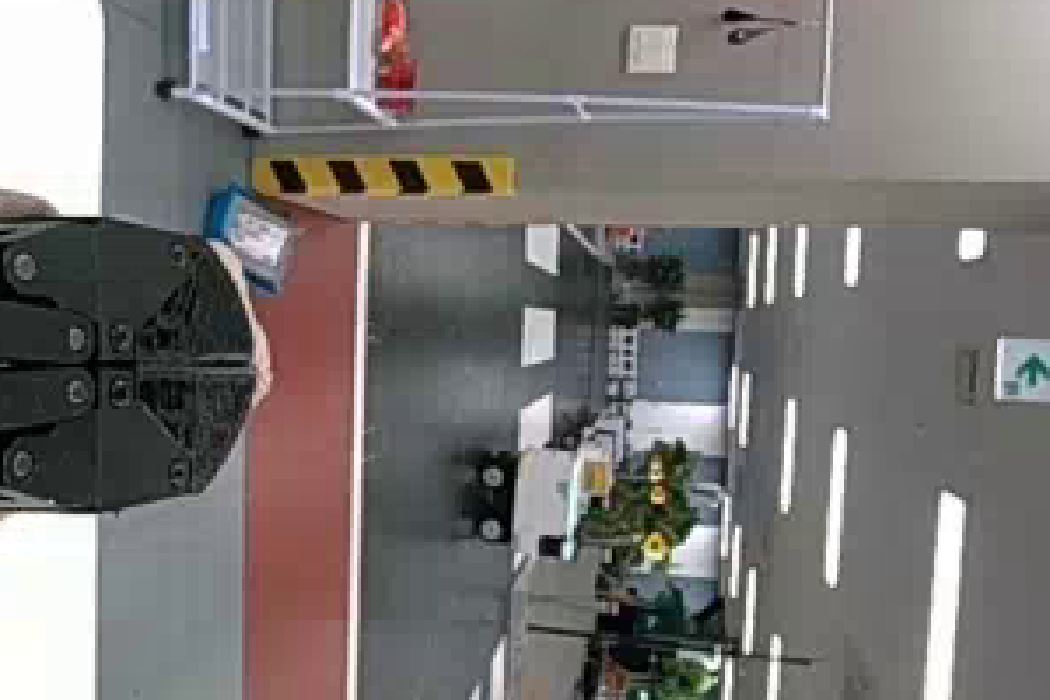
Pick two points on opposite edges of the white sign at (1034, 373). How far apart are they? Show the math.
True span ~ 21.1 cm
Opposite edges: (1034, 341), (1034, 400)
Span in the image = 400 - 341 = 59 px
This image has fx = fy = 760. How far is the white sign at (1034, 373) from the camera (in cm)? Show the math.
Depth = focal length * true span / span in the image = 760 * 21.1 / 59 = 271.8 cm
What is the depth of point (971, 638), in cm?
343.9
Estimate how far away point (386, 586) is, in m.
3.635
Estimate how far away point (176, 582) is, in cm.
199.8
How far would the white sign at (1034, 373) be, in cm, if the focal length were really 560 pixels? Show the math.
Depth = focal length * true span / span in the image = 560 * 21.1 / 59 = 200.3 cm
